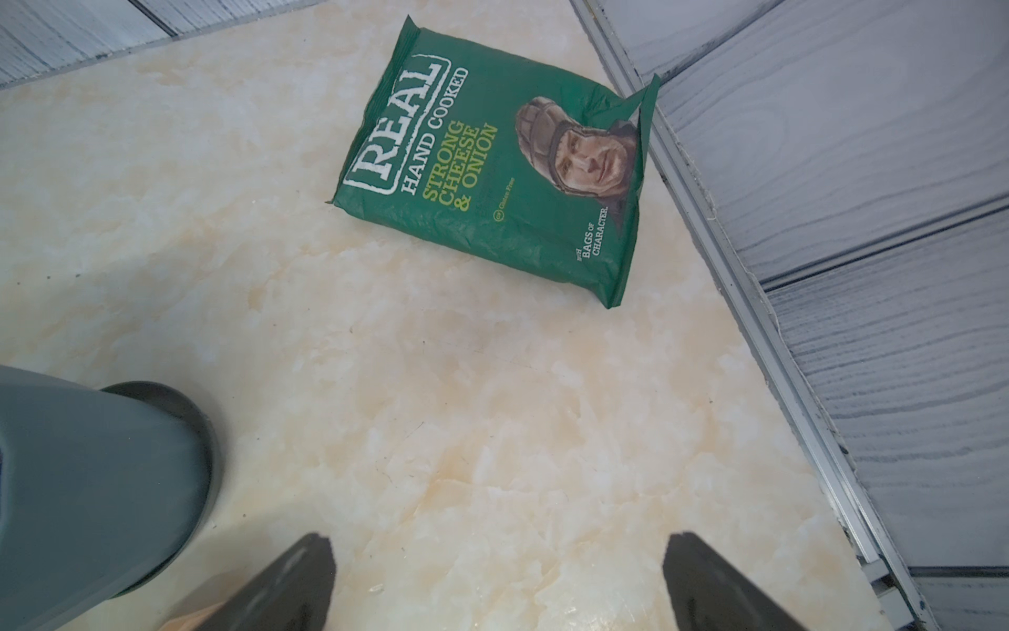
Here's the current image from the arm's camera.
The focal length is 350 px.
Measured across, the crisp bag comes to 24.7 cm.
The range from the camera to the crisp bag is 28.7 cm.
